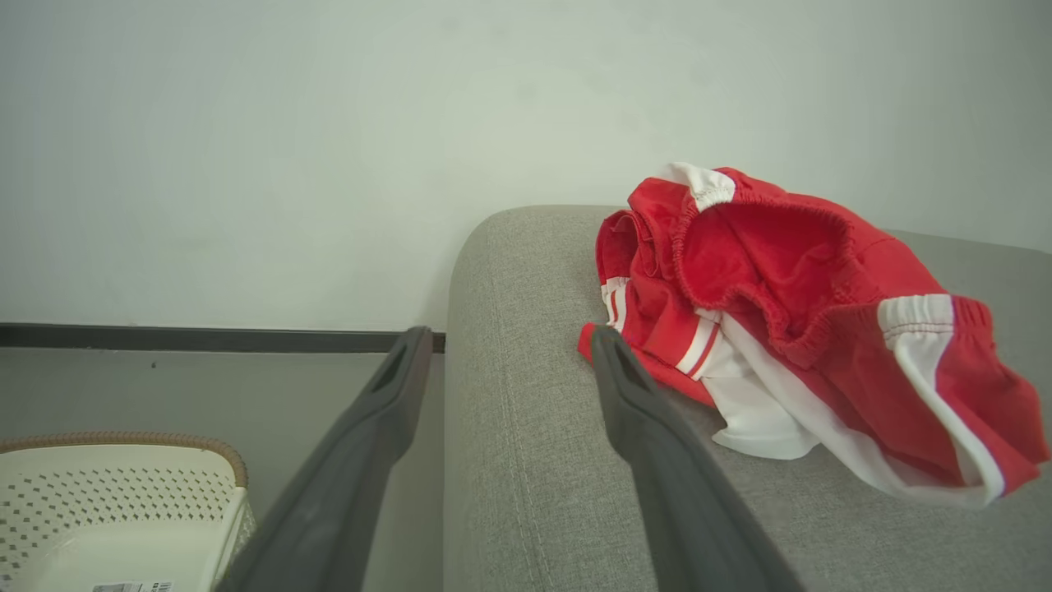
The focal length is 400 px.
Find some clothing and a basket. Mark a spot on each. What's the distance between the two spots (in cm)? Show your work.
Clothing: pixel (845, 360), depth ≈ 18.5 cm
Basket: pixel (126, 515), depth ≈ 44.9 cm
Gap in the image plane ≈ 65.4 cm
Depth gap = 44.9 − 18.5 = 26.4 cm
Distance = √(gap in the image plane² + depth gap²) = √(65.4² + 26.4²) = 70.5 cm
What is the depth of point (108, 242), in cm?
55.0
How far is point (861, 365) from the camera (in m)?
0.176
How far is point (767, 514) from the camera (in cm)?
19.9
